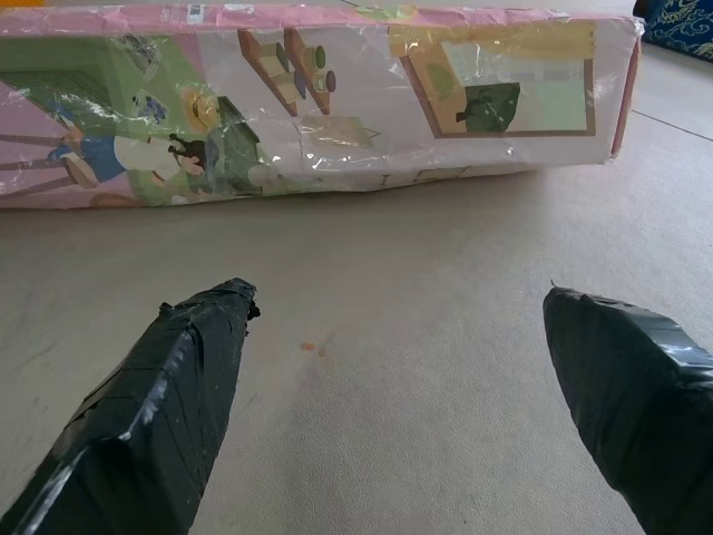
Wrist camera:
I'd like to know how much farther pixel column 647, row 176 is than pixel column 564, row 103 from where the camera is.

approx. 1.2 in

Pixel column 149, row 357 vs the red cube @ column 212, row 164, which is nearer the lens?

not in this picture

